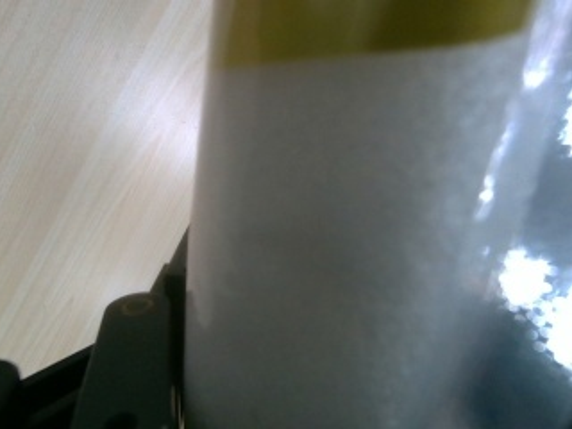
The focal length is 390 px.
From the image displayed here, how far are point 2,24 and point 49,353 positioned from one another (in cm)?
25.8

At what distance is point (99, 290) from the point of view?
1.090ft

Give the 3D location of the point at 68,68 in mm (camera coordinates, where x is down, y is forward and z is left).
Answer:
(-75, 192, 111)

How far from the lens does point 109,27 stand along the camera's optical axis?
205mm

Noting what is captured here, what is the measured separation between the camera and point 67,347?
1.076 feet

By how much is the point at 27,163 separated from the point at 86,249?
0.342 ft

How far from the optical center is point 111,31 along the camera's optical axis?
0.679ft

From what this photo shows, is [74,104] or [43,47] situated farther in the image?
[74,104]

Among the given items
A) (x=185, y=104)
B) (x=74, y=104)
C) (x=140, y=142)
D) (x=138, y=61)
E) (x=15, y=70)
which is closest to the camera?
(x=15, y=70)

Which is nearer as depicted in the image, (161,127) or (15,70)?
(15,70)

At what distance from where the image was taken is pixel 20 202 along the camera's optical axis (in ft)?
0.668

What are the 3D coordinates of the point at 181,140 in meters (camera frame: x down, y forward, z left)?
(-0.066, 0.341, 0.093)

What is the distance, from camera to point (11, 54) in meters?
0.161

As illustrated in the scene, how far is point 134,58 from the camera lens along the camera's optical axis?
23.4 cm

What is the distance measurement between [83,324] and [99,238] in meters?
0.097

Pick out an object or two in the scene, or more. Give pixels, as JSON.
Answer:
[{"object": "bag", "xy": [351, 260]}]

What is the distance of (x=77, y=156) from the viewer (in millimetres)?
228

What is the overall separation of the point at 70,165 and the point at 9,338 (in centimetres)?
12.9
